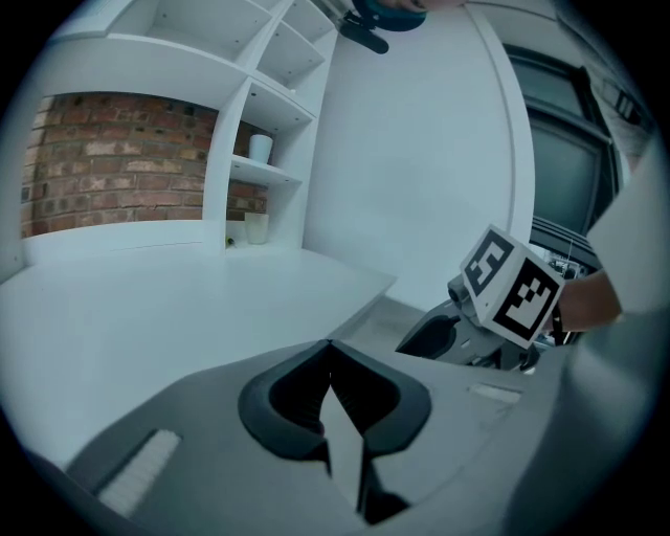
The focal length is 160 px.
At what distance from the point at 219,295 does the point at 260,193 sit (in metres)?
0.689

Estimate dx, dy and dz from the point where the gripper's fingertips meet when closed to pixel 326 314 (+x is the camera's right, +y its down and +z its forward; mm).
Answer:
(-15, 9, 85)

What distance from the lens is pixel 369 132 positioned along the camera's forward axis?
677mm

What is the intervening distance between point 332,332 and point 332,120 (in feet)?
3.768

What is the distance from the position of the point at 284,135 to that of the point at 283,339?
759mm

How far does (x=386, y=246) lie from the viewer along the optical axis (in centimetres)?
73.4

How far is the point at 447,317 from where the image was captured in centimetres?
15.9

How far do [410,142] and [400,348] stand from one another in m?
0.834

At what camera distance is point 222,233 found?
354 millimetres

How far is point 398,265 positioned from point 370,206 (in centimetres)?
32.1

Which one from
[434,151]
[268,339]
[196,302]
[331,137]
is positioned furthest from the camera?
[331,137]

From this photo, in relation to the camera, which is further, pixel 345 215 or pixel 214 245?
pixel 345 215

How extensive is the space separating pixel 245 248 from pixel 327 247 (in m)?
0.557

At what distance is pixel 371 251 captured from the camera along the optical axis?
783 mm

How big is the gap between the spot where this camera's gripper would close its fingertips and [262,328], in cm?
9.1

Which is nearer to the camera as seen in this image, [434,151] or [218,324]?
[218,324]

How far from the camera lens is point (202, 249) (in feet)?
1.276

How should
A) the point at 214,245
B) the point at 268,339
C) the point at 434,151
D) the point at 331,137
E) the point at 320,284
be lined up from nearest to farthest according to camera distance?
1. the point at 268,339
2. the point at 320,284
3. the point at 214,245
4. the point at 434,151
5. the point at 331,137

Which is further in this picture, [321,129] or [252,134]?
[321,129]

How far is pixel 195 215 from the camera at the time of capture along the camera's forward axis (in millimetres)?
499

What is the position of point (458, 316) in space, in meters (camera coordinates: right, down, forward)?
(0.142, 0.058, 0.146)

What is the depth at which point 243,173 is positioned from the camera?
0.432m

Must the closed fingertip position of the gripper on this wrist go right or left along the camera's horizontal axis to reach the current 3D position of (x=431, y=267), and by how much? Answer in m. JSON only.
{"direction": "right", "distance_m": 0.433}

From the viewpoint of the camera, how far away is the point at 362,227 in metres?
0.788

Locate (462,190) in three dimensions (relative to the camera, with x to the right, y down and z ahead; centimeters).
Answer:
(54.0, -31.3, 50.8)

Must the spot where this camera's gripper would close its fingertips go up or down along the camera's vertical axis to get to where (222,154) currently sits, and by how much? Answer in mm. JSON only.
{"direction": "up", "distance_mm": 347}

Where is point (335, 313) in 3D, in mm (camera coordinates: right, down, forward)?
(5, 63, 201)
